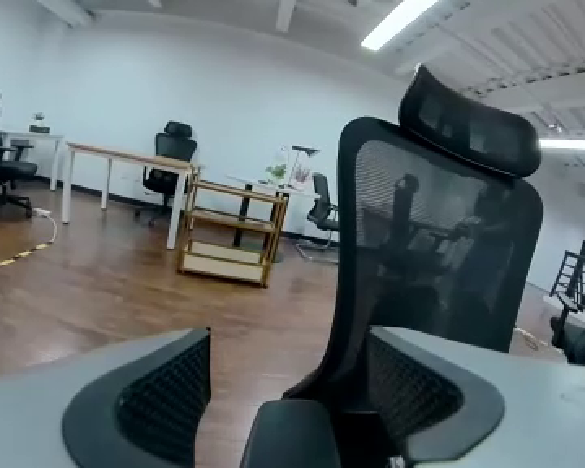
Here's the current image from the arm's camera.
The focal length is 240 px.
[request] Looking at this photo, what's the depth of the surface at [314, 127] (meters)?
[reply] ~2.986 meters.
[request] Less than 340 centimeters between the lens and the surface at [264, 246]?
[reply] Yes.
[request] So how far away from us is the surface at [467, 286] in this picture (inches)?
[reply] ~16.8 inches.
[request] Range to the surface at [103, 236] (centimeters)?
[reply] ~183.6 centimeters.
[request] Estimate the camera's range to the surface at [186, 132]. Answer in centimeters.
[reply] ~272.2 centimeters.
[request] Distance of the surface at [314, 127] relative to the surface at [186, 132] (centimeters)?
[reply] ~163.4 centimeters.
